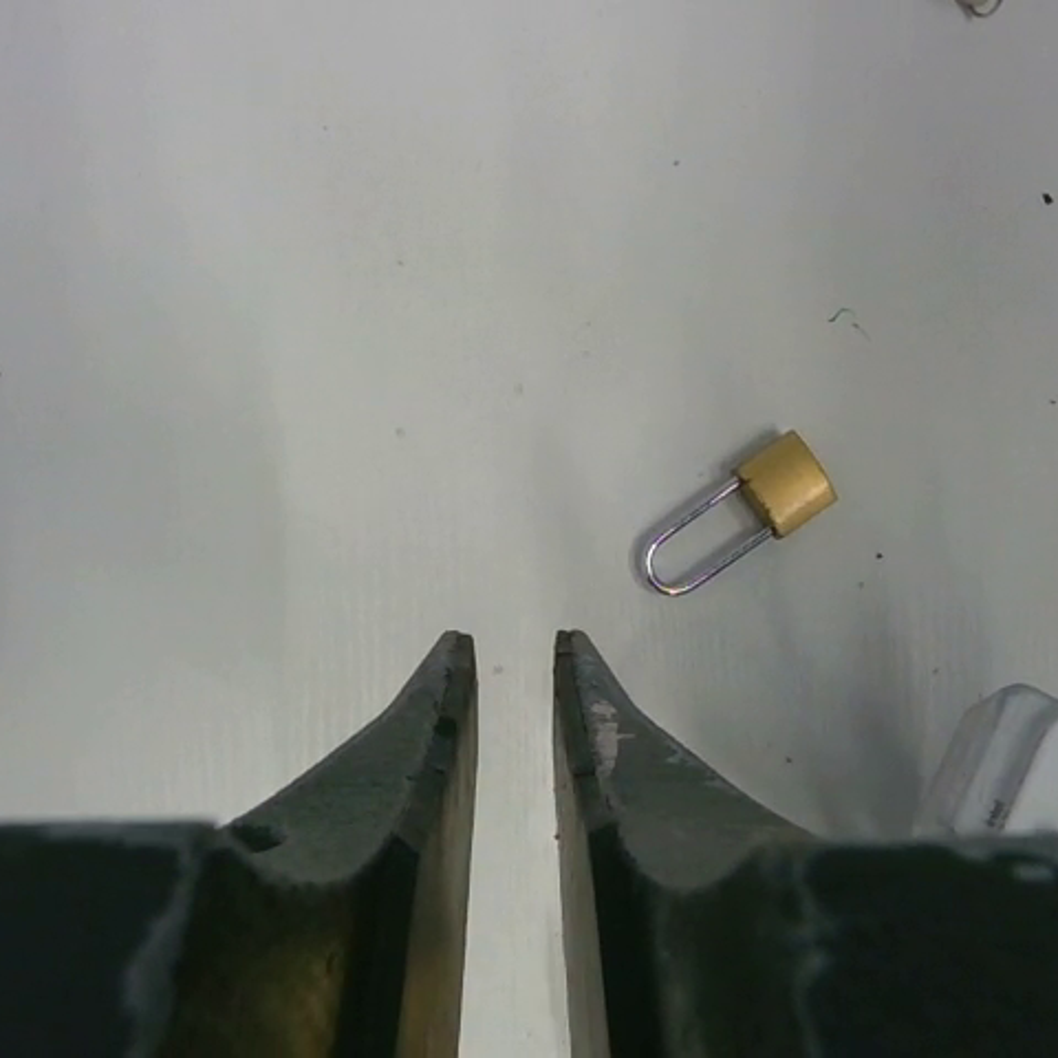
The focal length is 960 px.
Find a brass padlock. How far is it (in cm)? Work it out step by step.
Location: (781, 479)
Edges: (651, 582), (816, 461)
Span in the image = sqrt((816 - 651)^2 + (582 - 461)^2) = 205 px
Actual span: about 7.2 cm
Distance from the camera = focal length * actual span / span in the image = 960 * 7.2 / 205 = 33.7 cm
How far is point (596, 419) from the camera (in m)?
0.334
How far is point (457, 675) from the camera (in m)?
0.124
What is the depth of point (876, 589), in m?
0.350
